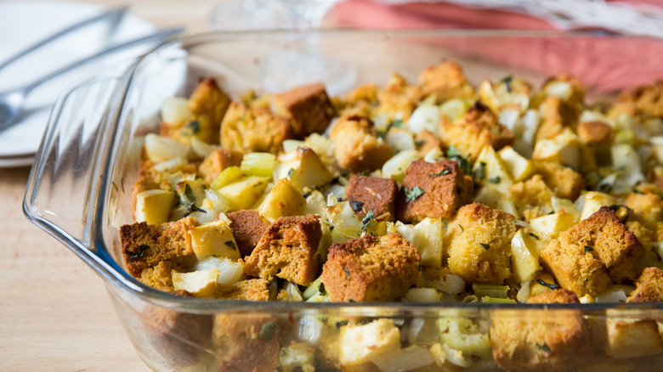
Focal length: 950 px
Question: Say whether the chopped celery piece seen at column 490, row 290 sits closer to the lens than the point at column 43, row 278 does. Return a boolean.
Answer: True

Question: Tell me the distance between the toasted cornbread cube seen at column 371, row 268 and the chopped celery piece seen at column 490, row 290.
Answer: 4.4 centimeters

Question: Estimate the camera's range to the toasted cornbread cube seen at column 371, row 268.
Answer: 27.0 centimeters

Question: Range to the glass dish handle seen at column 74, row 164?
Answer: 30.5 centimeters

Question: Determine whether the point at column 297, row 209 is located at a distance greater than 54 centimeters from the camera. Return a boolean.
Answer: False

